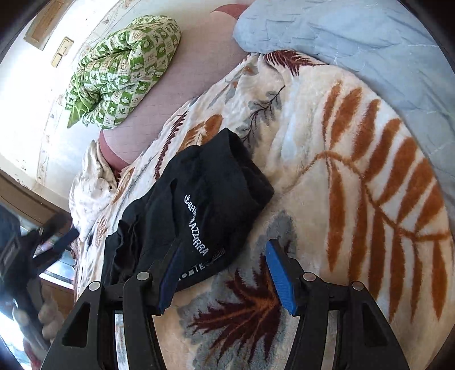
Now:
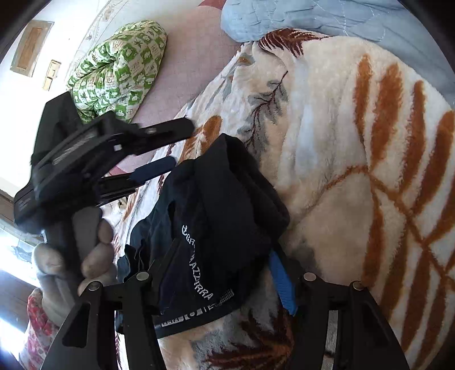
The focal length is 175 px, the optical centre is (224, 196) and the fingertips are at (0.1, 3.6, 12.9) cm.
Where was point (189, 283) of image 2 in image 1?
[187, 244]
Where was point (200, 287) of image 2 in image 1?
[198, 242]
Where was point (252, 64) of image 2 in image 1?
[256, 74]
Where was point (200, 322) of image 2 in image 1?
[190, 283]
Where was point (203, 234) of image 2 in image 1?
[203, 201]
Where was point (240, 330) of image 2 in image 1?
[227, 288]
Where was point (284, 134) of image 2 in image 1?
[275, 134]
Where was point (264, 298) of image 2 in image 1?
[248, 259]
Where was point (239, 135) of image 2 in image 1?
[237, 132]
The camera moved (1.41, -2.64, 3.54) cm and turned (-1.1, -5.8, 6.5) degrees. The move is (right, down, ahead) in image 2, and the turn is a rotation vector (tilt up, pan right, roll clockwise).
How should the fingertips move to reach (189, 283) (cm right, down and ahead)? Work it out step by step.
Match in image 1: (187, 244)
Lens distortion: too large to triangulate
Depth: about 11.6 cm
Right of the camera: about -2.6 cm
Down from the camera: about 6.5 cm
Offset = (right, down, depth) - fingertips = (-2.6, 6.5, 11.6) - (0.1, 3.6, 12.9) = (-2.7, 2.9, -1.3) cm
Is that point where the fingertips would close? no
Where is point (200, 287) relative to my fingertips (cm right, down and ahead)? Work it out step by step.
Match in image 1: (198, 242)
Lens distortion: too large to triangulate
Depth: about 11.2 cm
Right of the camera: about -1.8 cm
Down from the camera: about 6.5 cm
Offset = (right, down, depth) - fingertips = (-1.8, 6.5, 11.2) - (0.1, 3.6, 12.9) = (-1.9, 2.9, -1.7) cm
Is that point where the fingertips would close? no
